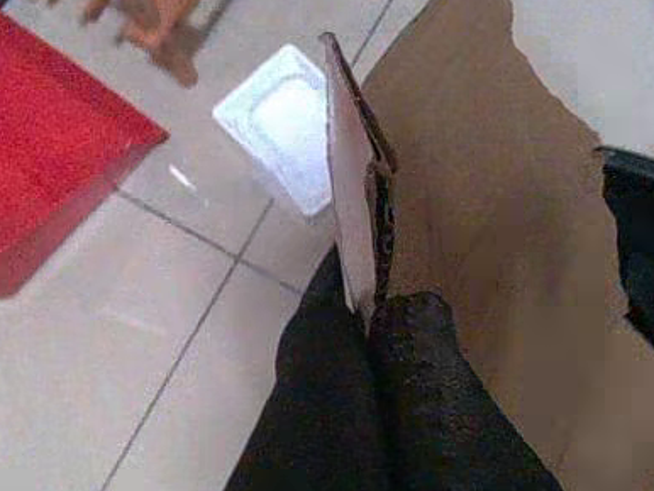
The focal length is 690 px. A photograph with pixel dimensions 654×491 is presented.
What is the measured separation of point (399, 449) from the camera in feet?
0.216

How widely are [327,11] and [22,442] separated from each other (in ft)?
1.532

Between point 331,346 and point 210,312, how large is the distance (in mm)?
528

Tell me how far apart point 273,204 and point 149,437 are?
0.742ft

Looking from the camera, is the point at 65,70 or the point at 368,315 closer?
the point at 368,315

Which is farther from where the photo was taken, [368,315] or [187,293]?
[187,293]

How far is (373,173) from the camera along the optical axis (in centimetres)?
8.6

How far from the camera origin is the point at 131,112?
2.122ft

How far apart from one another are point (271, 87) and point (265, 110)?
22mm

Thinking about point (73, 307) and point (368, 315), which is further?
point (73, 307)

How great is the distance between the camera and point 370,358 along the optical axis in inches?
3.11

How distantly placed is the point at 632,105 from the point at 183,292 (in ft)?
1.317

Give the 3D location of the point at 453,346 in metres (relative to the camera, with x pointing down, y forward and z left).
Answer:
(0.011, 0.077, -0.014)

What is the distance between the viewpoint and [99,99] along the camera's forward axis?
2.148ft

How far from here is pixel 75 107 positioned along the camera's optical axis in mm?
659

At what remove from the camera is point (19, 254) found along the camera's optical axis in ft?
2.020

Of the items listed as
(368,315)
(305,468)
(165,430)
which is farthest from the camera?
(165,430)

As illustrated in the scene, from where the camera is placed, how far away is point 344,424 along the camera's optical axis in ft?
0.214

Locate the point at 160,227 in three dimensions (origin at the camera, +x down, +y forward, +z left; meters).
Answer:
(-0.016, 0.620, 0.150)

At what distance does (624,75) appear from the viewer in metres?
0.566

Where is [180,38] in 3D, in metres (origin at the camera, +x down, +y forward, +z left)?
(-0.193, 0.650, 0.137)

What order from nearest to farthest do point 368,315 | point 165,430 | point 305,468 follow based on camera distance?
point 305,468, point 368,315, point 165,430
